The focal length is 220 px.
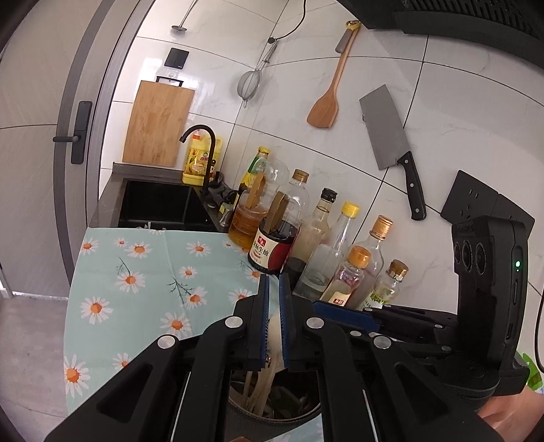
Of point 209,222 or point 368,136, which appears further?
point 209,222

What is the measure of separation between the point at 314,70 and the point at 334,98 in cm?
16.9

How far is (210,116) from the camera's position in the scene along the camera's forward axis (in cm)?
88.5

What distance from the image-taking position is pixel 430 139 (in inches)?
11.74

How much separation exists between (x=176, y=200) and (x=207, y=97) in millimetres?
491

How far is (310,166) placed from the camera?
55.1cm

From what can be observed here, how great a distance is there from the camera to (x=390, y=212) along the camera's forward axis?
0.371m

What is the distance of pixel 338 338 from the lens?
6.7cm

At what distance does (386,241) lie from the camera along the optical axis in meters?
0.371

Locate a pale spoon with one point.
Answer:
(274, 329)

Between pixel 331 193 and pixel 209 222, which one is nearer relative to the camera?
pixel 331 193

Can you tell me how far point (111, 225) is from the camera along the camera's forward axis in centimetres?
45.9

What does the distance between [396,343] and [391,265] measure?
0.298 m

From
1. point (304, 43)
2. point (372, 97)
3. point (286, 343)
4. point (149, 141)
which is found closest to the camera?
point (286, 343)

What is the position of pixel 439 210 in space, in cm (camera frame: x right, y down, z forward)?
(28.5, -2.0, 29.0)

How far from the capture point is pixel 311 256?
447 millimetres

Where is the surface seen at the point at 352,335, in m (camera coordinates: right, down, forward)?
(0.032, 0.045, 0.074)

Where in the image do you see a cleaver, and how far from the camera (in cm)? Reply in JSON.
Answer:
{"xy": [393, 139], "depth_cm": 35.1}

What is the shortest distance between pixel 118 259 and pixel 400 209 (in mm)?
575
